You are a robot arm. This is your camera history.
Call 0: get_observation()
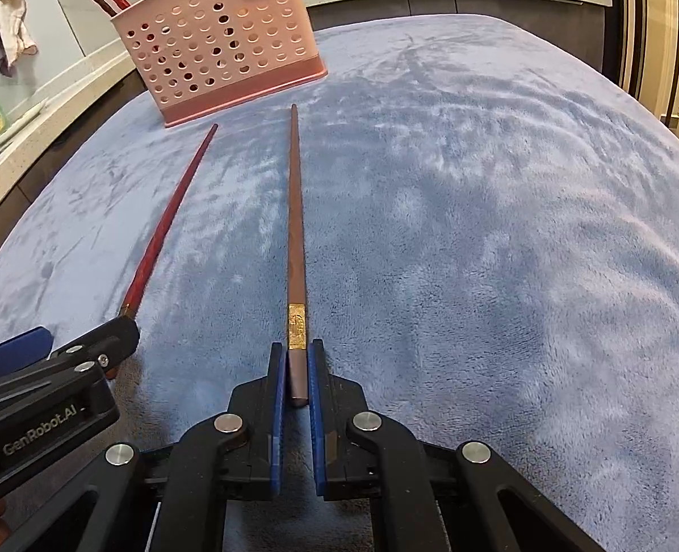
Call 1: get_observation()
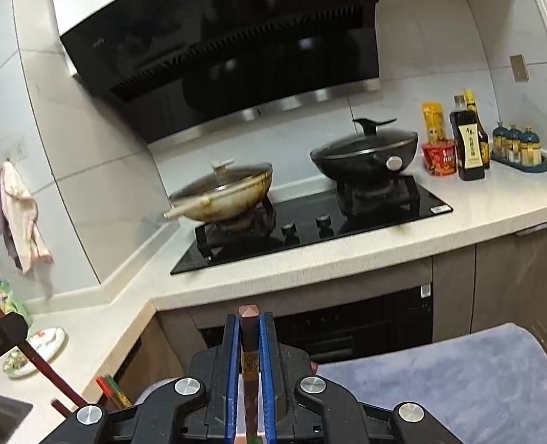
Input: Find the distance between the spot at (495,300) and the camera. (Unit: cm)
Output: 66.8 cm
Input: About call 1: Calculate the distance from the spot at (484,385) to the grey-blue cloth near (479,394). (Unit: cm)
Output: 1.7 cm
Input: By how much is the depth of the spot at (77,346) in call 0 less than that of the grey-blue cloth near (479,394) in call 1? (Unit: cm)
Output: 19.6 cm
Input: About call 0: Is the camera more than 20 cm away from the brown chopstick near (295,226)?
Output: no
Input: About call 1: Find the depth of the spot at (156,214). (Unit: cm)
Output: 113.8 cm
